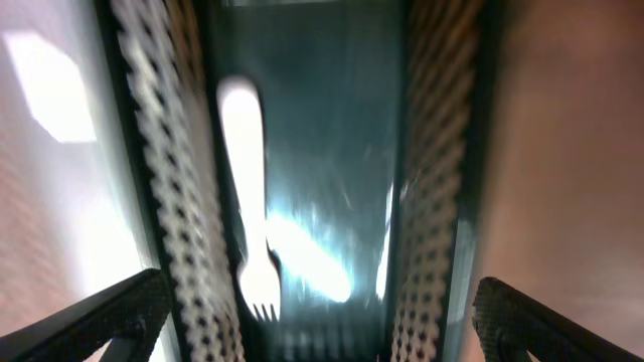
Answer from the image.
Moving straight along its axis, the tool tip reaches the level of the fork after 107 millimetres.
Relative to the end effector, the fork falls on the left.
